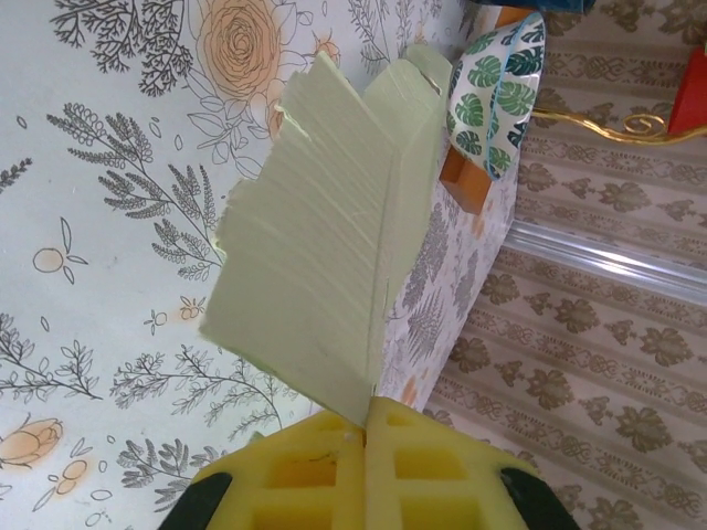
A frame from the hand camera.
(1) Quick one: depth of the spot at column 91, row 496, in millimeters? Return JSON.
Solution: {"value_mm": 175}
(2) Out of the spot at column 253, row 41 and the spot at column 581, row 232, which is closer in? Return JSON.
Solution: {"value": "spot at column 253, row 41"}
(3) Distance, the spot at column 669, row 219 to the spot at column 91, row 496, in millimeters? Return JSON.
Solution: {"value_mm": 764}
(4) Give me the depth of the spot at column 578, row 215. Measure in millimeters. Return JSON.
Solution: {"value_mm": 735}
(5) Please tell me the depth of the spot at column 669, row 219 as seen from the camera. Measure in millimeters. Return JSON.
Solution: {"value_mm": 642}
(6) What is the distance between the camera and the spot at column 270, row 466, in millimeters? Return JSON.
Solution: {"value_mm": 68}
